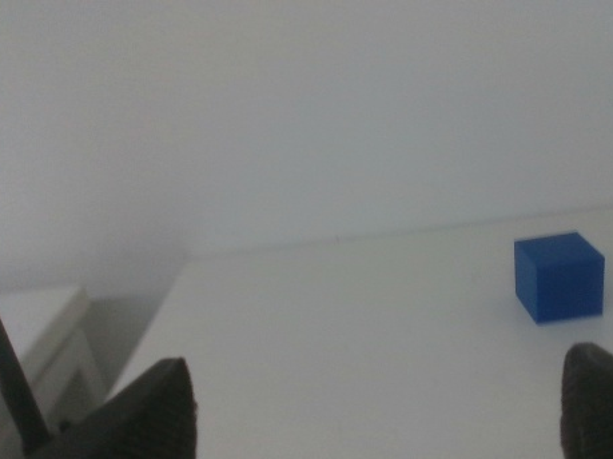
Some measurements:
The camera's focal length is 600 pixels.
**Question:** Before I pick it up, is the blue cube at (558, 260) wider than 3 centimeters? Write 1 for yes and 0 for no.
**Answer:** 1

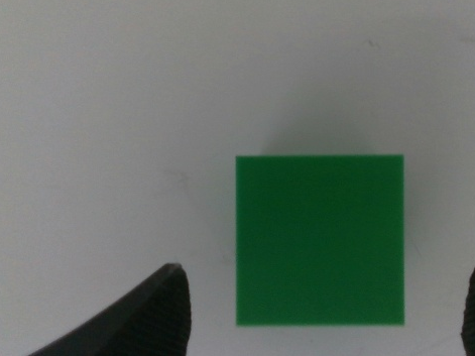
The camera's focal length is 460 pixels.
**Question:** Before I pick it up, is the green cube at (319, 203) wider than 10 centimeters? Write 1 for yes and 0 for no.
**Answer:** 0

